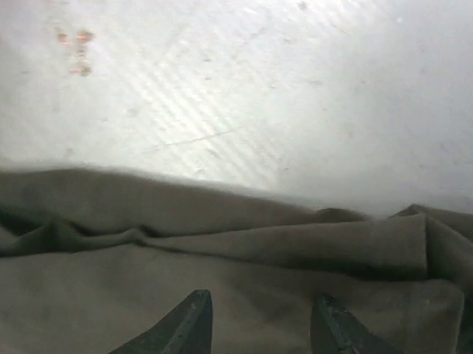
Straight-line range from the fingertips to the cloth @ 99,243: 0.069 m.
